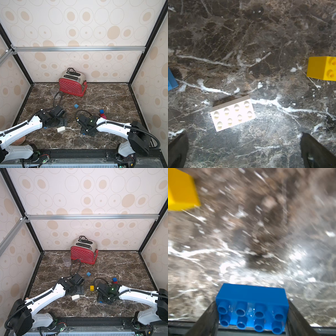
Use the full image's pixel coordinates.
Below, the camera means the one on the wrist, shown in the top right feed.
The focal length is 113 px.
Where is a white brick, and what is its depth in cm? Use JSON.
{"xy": [232, 112], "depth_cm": 17.3}
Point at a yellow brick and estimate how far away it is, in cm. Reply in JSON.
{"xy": [327, 68], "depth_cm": 15.7}
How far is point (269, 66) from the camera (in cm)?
18.9
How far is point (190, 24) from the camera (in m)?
0.168
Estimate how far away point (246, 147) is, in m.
0.204
